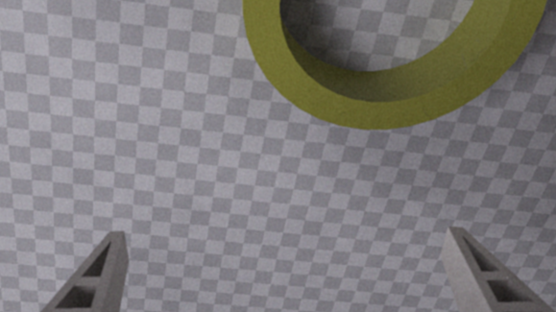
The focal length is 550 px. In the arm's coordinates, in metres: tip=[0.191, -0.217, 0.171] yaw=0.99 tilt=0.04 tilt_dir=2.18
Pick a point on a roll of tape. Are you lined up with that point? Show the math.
Roll of tape: at (462, 52)
Spot straight below the gripper: (264, 68)
Error right in the image ≈ 0.071 m
Error up in the image ≈ 0.012 m
Image right, in the arm's axes = (cos(yaw), sin(yaw)) = (cos(0.99), sin(0.99)) = (0.549, 0.836)
Image up, in the arm's axes = (-sin(yaw), cos(yaw)) = (-0.836, 0.549)
Move = error right · image right + error up · image up = 0.071 · (0.549, 0.836) + 0.012 · (-0.836, 0.549) = (0.029, 0.066) m
Target = tip + move = (0.191, -0.217) + (0.029, 0.066) = (0.220, -0.151) m
Distance to move = √(0.029² + 0.066²) = 0.072 m
Lined up (within 0.02 m)? 0.072 ≥ 0.02, so no
